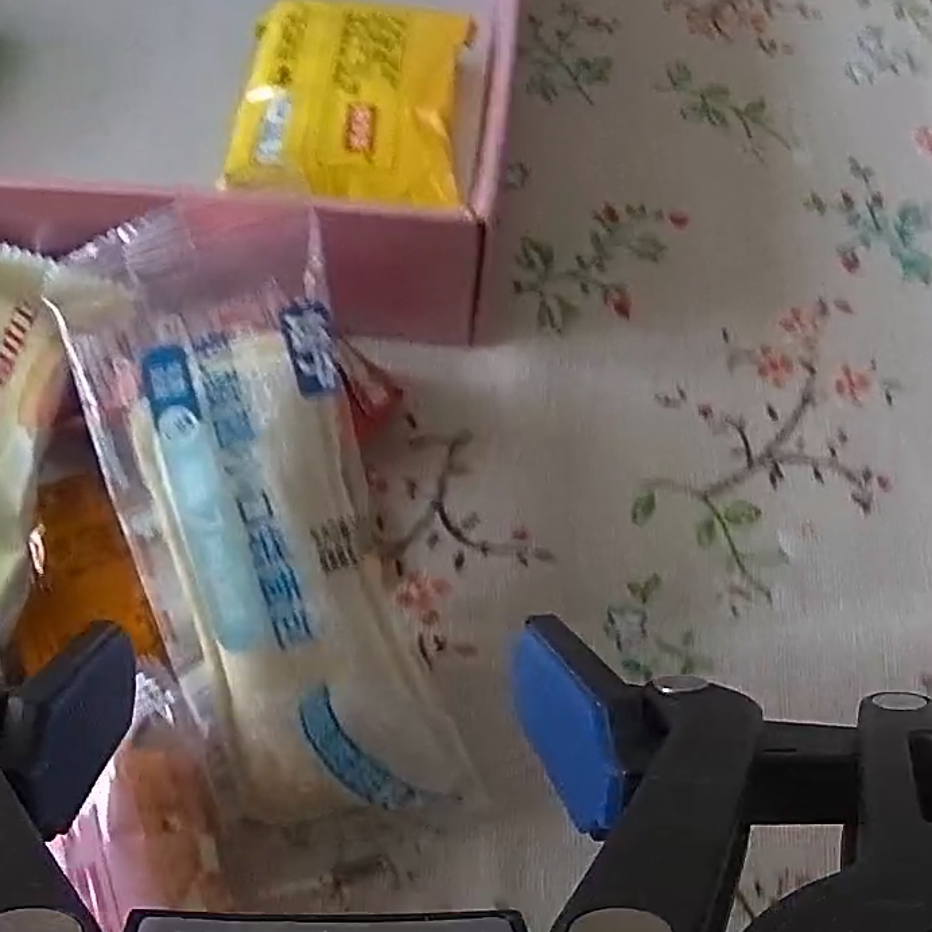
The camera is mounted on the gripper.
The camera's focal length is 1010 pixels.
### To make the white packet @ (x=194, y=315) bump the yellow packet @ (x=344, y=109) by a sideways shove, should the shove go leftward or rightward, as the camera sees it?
rightward

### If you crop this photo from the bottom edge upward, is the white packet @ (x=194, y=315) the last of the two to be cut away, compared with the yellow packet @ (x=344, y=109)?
no

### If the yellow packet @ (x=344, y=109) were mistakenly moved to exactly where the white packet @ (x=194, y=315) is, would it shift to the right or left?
left

